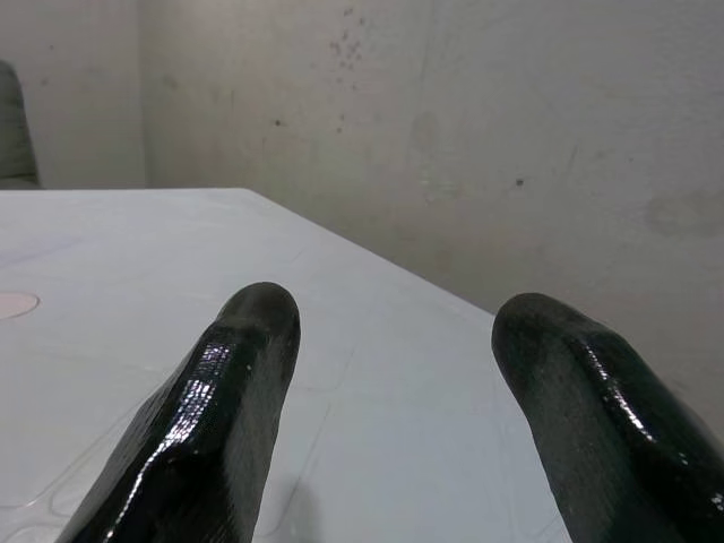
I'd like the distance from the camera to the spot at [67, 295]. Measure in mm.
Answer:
around 369 millimetres
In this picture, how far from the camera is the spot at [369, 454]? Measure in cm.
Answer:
around 24.4 centimetres
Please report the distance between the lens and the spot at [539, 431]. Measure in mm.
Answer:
around 85 millimetres
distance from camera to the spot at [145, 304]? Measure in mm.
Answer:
around 370 millimetres
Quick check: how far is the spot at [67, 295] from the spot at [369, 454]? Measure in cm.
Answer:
around 28.1 centimetres
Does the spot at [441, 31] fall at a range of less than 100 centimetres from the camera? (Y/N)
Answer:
Y
